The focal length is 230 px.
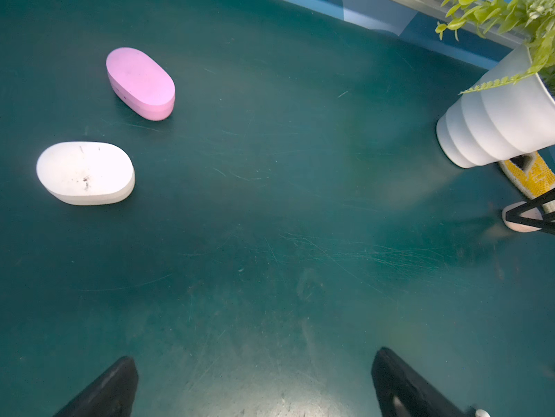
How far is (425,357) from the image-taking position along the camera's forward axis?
0.892 ft

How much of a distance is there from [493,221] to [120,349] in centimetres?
53.3

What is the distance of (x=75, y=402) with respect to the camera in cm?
5.3

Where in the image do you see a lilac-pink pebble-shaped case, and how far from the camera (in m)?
(139, 82), 0.197 m

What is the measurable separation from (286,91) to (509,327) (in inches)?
16.89

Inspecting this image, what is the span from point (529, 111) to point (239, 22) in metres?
0.355

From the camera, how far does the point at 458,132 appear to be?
385 millimetres

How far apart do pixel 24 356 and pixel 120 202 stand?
11.5 cm

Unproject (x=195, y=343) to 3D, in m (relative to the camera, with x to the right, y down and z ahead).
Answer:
(-0.067, 0.102, 0.174)

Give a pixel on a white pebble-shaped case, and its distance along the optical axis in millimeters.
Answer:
(86, 172), 157 millimeters

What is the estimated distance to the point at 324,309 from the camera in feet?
0.772

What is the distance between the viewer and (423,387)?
0.071m

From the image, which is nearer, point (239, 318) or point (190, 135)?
point (239, 318)

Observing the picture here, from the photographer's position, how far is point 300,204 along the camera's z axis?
26.4cm

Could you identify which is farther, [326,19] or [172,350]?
[326,19]

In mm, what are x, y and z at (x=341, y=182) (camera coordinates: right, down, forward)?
(75, -27, 301)

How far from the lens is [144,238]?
18.2 centimetres

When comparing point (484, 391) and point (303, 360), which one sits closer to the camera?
point (303, 360)

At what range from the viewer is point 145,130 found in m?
0.212
